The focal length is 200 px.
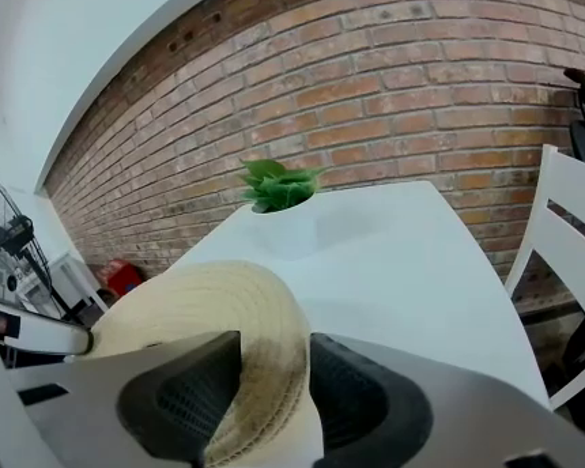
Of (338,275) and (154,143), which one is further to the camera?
(154,143)

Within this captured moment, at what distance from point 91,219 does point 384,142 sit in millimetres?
1972

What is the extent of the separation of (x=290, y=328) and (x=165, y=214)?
102.3 centimetres

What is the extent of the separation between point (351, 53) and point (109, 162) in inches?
48.41

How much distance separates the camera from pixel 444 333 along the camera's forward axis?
169mm

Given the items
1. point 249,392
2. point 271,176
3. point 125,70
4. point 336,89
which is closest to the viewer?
point 249,392

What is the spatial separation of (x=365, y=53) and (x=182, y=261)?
0.706 meters

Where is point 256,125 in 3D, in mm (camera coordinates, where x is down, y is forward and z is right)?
(-339, 594, -108)

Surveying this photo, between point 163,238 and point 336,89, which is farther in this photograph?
point 163,238

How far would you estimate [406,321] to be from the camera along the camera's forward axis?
196 millimetres

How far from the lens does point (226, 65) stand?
1.689 ft

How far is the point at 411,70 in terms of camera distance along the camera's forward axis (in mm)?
413

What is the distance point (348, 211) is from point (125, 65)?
105.0 centimetres

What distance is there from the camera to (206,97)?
1.901ft

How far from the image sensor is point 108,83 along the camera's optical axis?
58.1 cm

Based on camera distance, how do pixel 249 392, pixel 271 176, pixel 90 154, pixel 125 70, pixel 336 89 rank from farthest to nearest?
pixel 90 154 → pixel 125 70 → pixel 336 89 → pixel 271 176 → pixel 249 392

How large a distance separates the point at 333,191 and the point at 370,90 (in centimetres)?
29.7

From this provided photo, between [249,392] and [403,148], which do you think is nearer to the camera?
[249,392]

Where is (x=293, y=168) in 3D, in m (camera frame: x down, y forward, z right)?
(-0.208, 0.633, 0.004)

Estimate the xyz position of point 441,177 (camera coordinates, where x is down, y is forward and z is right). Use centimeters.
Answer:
(-16.2, 52.4, 43.3)

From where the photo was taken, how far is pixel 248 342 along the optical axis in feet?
0.339

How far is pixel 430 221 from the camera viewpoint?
0.340 metres

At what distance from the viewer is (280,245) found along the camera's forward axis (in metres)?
0.343
